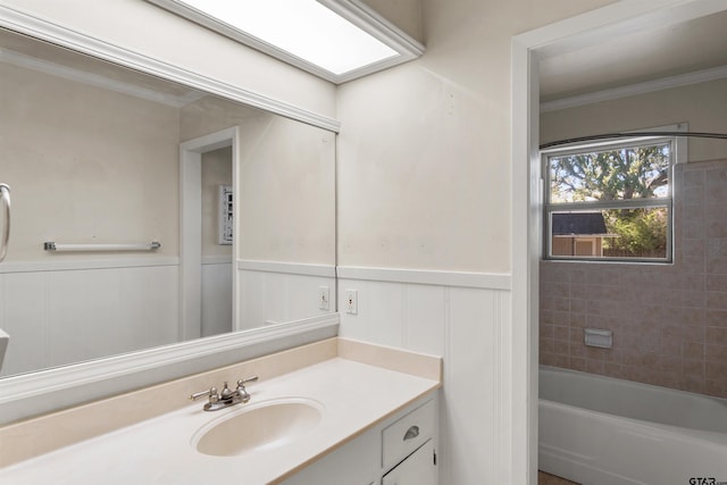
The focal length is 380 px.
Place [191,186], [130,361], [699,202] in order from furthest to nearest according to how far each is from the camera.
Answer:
[699,202] > [191,186] > [130,361]

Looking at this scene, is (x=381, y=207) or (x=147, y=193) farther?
(x=381, y=207)

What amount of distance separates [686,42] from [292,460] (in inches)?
104

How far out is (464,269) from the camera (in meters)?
1.47

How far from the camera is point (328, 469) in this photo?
104 centimetres

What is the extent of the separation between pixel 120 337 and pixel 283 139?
990 mm

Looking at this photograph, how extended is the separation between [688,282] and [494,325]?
1870 millimetres

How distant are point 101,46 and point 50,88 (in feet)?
0.61

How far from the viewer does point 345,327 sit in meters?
1.82

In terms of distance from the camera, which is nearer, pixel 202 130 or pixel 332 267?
pixel 202 130

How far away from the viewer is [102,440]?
1040 millimetres

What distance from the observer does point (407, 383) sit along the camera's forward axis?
4.89 ft

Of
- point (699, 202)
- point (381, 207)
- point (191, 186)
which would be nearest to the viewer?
point (191, 186)

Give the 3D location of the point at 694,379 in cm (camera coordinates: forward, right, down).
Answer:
(240, 208, 86)

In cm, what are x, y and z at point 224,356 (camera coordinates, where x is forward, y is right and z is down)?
(140, -51, 42)

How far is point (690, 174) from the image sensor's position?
2.41 meters

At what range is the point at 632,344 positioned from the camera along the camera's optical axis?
260cm

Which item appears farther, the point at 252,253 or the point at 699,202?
the point at 699,202

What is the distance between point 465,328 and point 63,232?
1339mm

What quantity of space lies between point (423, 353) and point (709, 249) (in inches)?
81.7

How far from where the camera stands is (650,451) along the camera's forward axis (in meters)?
1.96

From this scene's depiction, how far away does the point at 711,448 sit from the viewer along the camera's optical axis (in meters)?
1.82

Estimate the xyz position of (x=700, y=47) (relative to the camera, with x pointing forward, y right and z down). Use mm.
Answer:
(2027, 1788, -1037)
